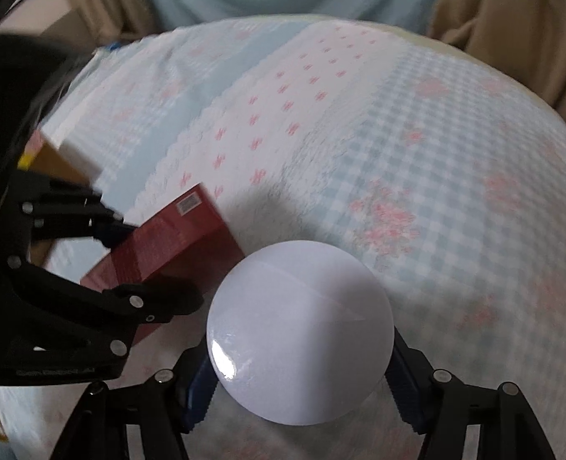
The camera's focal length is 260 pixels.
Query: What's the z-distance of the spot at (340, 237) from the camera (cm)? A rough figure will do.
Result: 17 centimetres
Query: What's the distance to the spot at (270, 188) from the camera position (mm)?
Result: 202 millimetres
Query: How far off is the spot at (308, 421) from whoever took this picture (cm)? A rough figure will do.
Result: 7 centimetres
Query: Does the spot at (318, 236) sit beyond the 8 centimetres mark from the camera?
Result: yes
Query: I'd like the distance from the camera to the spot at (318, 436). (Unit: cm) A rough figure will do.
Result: 12 centimetres
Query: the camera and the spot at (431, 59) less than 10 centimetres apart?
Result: no
